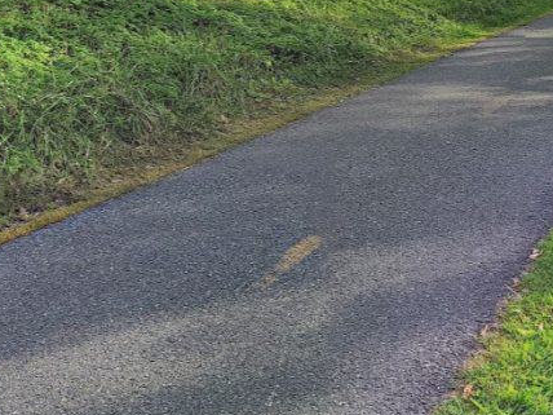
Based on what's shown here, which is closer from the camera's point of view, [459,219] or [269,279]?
[269,279]

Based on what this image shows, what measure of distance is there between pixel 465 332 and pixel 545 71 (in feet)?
26.1

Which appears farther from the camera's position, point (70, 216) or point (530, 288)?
point (70, 216)

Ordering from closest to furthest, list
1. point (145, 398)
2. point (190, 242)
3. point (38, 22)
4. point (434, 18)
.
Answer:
point (145, 398)
point (190, 242)
point (38, 22)
point (434, 18)

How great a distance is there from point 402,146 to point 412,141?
234mm

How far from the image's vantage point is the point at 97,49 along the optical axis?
769cm

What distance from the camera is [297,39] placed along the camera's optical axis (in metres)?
10.3

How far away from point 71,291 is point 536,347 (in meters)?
2.43

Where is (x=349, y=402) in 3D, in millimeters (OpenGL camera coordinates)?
(297, -815, -2853)

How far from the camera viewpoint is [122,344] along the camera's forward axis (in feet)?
10.6

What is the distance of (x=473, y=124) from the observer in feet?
24.2

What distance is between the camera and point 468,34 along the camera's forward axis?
14321 millimetres

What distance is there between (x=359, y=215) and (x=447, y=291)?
122cm

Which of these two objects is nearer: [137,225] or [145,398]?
[145,398]

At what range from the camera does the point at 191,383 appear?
294 centimetres

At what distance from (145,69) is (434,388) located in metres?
5.50

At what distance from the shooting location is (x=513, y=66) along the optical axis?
10774mm

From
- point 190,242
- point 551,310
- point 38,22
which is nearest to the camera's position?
point 551,310

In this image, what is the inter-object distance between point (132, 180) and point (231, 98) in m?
2.54

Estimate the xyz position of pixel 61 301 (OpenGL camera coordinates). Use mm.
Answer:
(-1212, -533, -3635)

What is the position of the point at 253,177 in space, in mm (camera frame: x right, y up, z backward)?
(-203, 257, -5736)

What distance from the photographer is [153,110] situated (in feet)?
22.2

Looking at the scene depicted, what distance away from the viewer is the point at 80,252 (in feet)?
14.0
